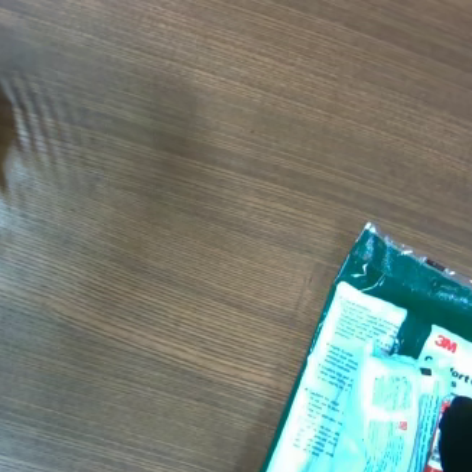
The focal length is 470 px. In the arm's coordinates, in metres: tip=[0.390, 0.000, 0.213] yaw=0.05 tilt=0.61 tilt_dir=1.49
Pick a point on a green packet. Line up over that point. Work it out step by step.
Green packet: at (406, 309)
Where the gripper would land: (165, 359)
Offset right in the picture ≈ 0.166 m
Offset up in the picture ≈ 0.036 m
Picture right, in the arm's axes = (cos(yaw), sin(yaw)) = (cos(0.05), sin(0.05)) = (0.999, 0.050)
Picture up, in the arm's axes = (-sin(yaw), cos(yaw)) = (-0.050, 0.999)
Move = offset right × picture right + offset up × picture up = 0.166 × (0.999, 0.050) + 0.036 × (-0.050, 0.999) = (0.164, 0.044) m
Target = tip + move = (0.390, 0.000) + (0.164, 0.044) = (0.554, 0.044) m
Length of the move = √(0.164² + 0.044²) = 0.170 m
Lined up before moving (within 0.02 m)? 0.170 ≥ 0.02, so no
